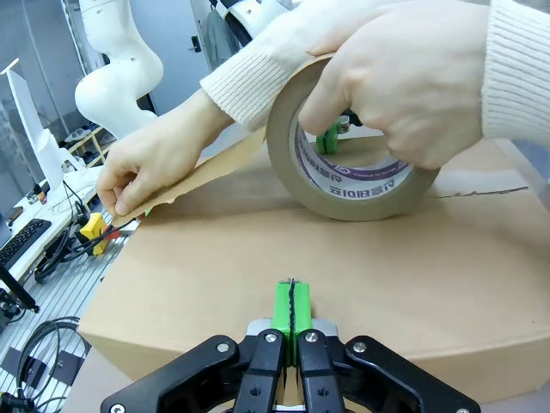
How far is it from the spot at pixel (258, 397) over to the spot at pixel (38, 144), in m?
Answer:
Around 0.88 meters.
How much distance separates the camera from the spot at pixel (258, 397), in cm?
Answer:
Around 7 centimeters.
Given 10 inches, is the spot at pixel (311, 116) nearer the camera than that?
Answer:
Yes.
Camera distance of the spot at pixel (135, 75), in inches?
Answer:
Around 23 inches.
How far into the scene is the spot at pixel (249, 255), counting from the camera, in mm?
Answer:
Around 208 millimeters.
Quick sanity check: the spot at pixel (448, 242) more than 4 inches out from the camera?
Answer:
Yes.
